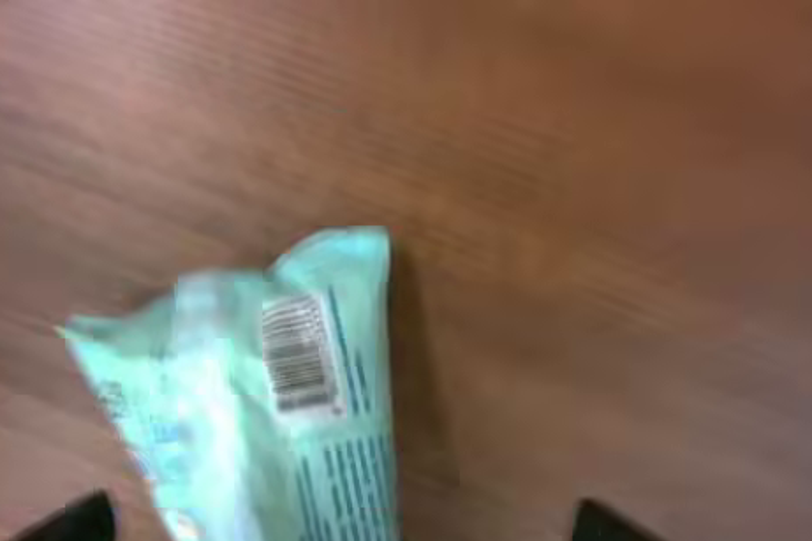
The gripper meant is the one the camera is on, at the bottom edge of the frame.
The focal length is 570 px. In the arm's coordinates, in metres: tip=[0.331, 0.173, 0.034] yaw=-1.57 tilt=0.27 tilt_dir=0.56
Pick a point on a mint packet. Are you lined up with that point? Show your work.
Mint packet: pixel (286, 460)
Spot straight below the gripper: (356, 469)
Error right in the image ≈ -0.014 m
Error up in the image ≈ 0.002 m
Image right, in the arm's axes = (cos(yaw), sin(yaw)) = (cos(-1.57), sin(-1.57)) = (0.001, -1.000)
Image up, in the arm's axes = (-sin(yaw), cos(yaw)) = (1.000, 0.001)
Move = error right * image right + error up * image up = -0.014 * (0.001, -1.000) + 0.002 * (1.000, 0.001) = (0.002, 0.014) m
Goal = tip + move = (0.331, 0.173) + (0.002, 0.014) = (0.333, 0.187) m
Length of the move = sqrt(0.002^2 + 0.014^2) = 0.014 m
Lined up (within 0.02 m)? 0.014 < 0.02, so yes
